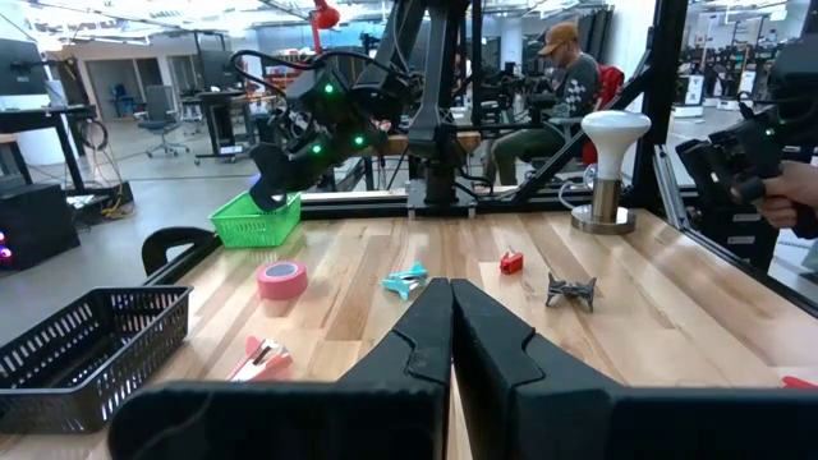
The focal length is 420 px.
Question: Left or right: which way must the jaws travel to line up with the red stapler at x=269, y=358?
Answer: Left!

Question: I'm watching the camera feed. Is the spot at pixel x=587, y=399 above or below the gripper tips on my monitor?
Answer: In the image, the spot at pixel x=587, y=399 is below the gripper tips.

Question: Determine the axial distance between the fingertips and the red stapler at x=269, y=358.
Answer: Something like 23.0 cm.

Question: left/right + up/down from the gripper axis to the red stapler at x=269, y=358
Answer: It's 14.6 cm to the left and 18.9 cm down.

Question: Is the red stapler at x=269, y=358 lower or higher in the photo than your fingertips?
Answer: The red stapler at x=269, y=358 is lower in the photo.

